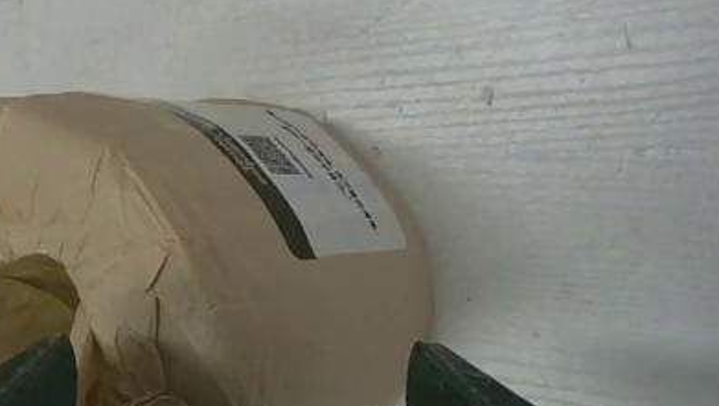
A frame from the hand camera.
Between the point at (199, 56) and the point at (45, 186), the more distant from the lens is the point at (199, 56).
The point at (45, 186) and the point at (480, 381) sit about 9.5 centimeters from each other.
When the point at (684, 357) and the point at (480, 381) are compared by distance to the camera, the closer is the point at (480, 381).
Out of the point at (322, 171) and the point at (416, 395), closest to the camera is the point at (416, 395).
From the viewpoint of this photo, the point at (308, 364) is 16.7 centimeters away.
